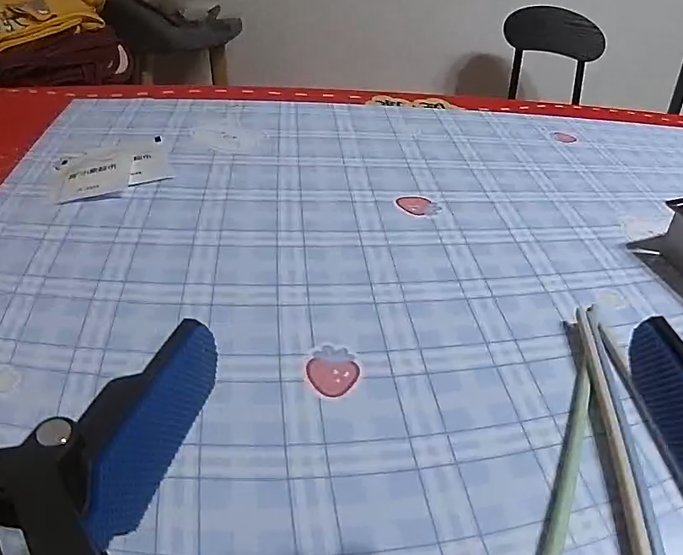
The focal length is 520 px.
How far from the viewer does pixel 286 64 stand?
1.18 meters

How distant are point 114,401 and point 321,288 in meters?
0.20

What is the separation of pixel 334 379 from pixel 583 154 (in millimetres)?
353

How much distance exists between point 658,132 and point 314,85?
886 millimetres

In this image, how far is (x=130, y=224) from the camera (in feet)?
1.02

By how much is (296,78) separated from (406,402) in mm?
1119

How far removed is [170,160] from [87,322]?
0.17 m

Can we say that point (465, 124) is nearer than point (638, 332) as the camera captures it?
No

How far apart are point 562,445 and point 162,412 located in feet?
0.58

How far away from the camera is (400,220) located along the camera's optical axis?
34.0 centimetres

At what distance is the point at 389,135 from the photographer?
0.44m

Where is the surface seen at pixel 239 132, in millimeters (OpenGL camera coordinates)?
(-90, 120, -426)

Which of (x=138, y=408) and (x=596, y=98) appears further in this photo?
(x=596, y=98)

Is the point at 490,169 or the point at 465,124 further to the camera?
the point at 465,124

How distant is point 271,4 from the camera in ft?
3.54

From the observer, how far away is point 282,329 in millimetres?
258

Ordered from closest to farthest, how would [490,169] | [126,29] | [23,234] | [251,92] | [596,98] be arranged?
1. [23,234]
2. [490,169]
3. [251,92]
4. [126,29]
5. [596,98]

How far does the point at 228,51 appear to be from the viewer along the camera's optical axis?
1.13 meters

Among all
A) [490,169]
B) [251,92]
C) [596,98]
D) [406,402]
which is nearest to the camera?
[406,402]

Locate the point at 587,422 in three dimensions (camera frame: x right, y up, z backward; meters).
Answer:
(0.109, -0.071, -0.216)

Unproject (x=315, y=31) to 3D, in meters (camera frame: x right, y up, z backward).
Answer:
(-0.074, 0.573, -1.132)

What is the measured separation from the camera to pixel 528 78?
1.21 metres

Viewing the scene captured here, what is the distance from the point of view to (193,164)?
1.238 ft
